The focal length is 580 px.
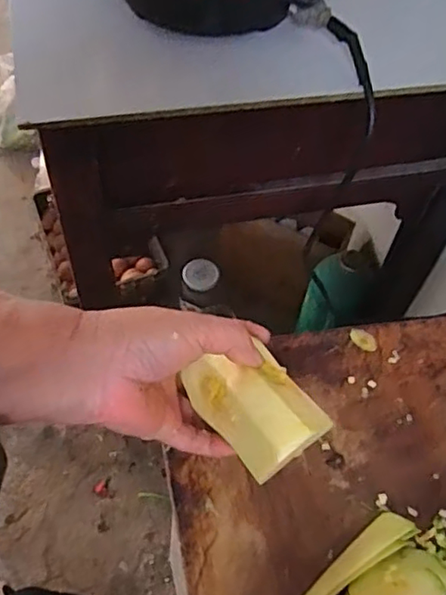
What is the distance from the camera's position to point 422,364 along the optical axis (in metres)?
0.459

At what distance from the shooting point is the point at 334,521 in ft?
1.262

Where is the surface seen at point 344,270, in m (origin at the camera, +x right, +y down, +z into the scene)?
(0.234, -0.042, 1.171)

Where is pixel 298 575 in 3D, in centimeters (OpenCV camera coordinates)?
(4.8, 18.2, 36.1)

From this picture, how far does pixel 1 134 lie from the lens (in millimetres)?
1788

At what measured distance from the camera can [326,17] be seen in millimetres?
602

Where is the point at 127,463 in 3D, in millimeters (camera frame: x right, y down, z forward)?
(-219, 386, 1280)

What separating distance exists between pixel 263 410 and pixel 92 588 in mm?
971

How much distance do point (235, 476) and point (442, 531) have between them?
0.468 ft

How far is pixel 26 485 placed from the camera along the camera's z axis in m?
1.217

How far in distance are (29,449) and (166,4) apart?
0.997 meters

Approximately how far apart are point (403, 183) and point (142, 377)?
653mm

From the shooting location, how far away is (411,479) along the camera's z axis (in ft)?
1.324

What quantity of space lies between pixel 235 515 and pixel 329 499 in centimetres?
6.7

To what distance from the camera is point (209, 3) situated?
23.13 inches

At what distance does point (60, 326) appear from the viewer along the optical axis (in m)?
0.296

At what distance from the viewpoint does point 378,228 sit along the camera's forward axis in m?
1.334
